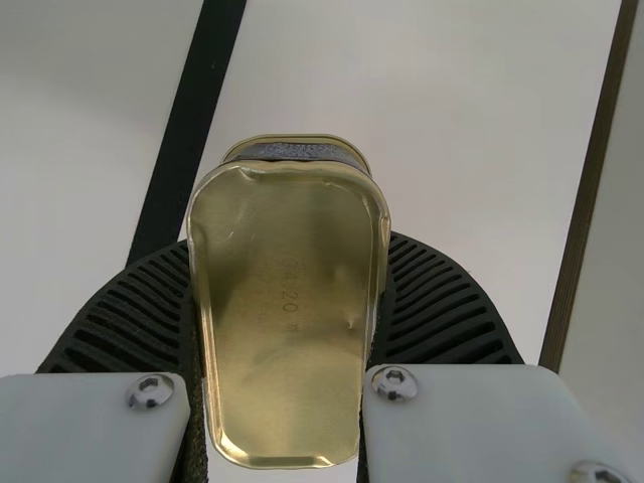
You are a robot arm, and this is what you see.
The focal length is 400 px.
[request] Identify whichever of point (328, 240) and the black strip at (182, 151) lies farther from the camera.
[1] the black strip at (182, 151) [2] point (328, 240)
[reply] 1
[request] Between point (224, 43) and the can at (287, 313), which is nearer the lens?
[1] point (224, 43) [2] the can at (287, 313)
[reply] 2
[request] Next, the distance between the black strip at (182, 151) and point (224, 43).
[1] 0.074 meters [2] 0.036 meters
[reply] 1
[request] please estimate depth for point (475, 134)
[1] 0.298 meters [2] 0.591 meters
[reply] 1
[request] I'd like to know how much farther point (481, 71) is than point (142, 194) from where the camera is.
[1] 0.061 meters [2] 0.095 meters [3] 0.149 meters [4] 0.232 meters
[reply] 1
